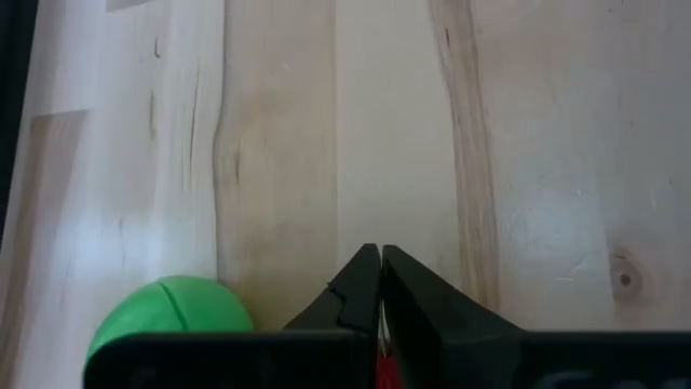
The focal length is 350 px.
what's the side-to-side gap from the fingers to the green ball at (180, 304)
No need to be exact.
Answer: Left 6 centimetres
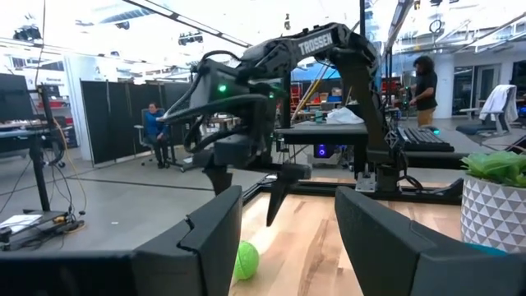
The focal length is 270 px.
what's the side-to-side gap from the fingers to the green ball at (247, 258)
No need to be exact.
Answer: Left 4 centimetres
